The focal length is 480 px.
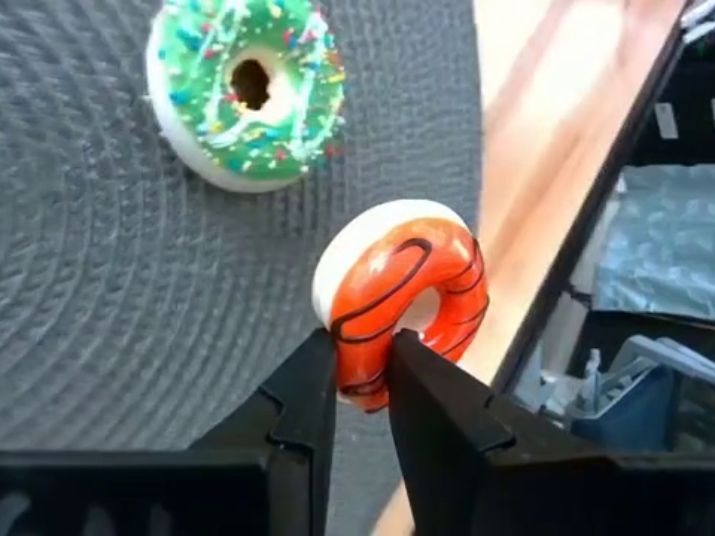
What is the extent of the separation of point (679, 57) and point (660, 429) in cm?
144.3

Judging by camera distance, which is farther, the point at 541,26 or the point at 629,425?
the point at 629,425

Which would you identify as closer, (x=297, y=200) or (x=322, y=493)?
(x=322, y=493)

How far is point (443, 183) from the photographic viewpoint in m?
0.184

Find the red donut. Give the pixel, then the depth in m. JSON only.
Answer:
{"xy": [405, 298], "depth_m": 0.106}

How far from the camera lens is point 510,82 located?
20.5cm

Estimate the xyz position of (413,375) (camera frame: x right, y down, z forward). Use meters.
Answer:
(0.009, 0.018, 0.081)

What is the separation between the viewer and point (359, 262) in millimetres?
103

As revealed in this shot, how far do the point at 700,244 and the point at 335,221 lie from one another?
2.208 m

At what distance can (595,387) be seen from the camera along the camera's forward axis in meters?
1.400

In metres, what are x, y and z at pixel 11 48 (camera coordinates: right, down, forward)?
(-0.069, -0.044, 0.091)

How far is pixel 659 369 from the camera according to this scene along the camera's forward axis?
1380 millimetres

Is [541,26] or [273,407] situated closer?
[273,407]

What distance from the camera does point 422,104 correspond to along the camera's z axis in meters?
0.171

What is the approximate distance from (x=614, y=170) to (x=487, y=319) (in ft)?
0.443

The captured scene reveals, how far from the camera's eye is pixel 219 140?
0.104 metres

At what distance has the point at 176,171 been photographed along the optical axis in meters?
0.116

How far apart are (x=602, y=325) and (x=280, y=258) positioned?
1.912 m
